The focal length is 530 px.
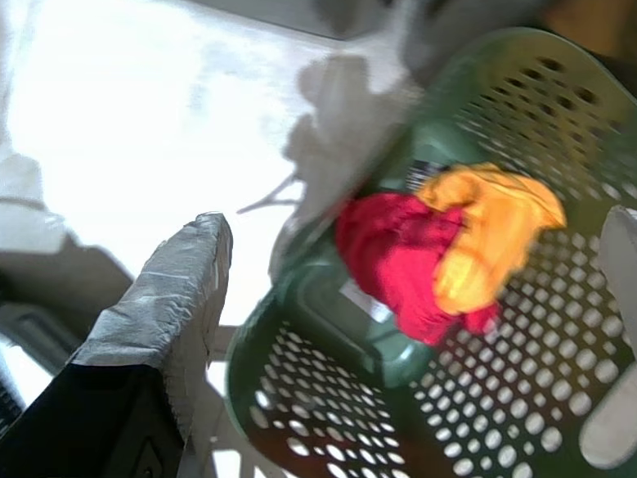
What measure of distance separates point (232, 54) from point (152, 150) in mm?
153

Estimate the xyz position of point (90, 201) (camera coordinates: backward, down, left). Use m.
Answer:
(-0.659, -0.044, 0.270)

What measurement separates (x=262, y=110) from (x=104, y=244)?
0.828 ft

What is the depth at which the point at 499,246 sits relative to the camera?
590 mm

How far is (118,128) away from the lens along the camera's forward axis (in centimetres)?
65.7

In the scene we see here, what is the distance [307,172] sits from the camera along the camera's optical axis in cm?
68.3

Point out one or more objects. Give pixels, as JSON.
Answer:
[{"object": "basket", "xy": [585, 375]}]

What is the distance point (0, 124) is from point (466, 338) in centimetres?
60.5

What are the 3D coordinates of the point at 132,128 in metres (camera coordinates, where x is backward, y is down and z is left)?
(-0.659, -0.132, 0.221)

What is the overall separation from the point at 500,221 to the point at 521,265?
0.223 feet

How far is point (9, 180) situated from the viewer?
64.9cm

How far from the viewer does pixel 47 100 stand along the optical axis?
648 mm

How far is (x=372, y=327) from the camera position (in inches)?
28.16

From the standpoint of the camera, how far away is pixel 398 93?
685 mm

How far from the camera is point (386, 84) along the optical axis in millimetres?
685
